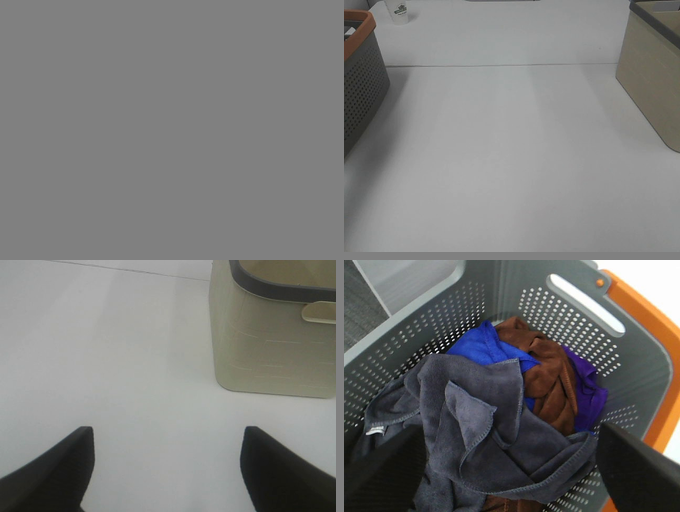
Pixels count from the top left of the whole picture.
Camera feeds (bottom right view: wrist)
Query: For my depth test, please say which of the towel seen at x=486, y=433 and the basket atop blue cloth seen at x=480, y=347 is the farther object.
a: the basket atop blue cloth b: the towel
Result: a
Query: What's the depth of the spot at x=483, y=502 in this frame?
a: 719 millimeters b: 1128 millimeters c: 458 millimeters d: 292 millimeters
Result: d
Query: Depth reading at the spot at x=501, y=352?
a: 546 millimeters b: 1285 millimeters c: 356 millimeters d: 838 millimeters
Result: c
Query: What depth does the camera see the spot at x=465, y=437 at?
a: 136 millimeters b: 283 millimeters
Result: b
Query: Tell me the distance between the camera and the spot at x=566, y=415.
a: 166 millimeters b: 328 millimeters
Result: b
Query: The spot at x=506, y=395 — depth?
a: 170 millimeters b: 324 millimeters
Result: b
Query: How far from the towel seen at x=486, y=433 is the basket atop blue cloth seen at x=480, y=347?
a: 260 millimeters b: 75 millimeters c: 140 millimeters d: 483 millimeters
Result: c
